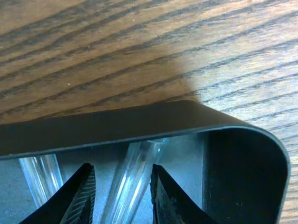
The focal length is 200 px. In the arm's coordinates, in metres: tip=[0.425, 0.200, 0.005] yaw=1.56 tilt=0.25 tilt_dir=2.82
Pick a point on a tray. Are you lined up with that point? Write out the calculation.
Tray: pixel (110, 127)
Going straight down, the gripper lands at: (124, 158)
Error right in the image: about -0.004 m
Error up in the image: about 0.032 m
Image right, in the arm's axes = (cos(yaw), sin(yaw)) = (cos(1.56), sin(1.56)) = (0.011, 1.000)
Image up, in the arm's axes = (-sin(yaw), cos(yaw)) = (-1.000, 0.011)
Move = error right * image right + error up * image up = -0.004 * (0.011, 1.000) + 0.032 * (-1.000, 0.011) = (-0.032, -0.004) m
New position = tip + move = (0.425, 0.200) + (-0.032, -0.004) = (0.393, 0.196) m
Distance to move = sqrt((-0.032)^2 + (-0.004)^2) = 0.032 m
Lined up (within 0.02 m)? 0.032 >= 0.02, so no
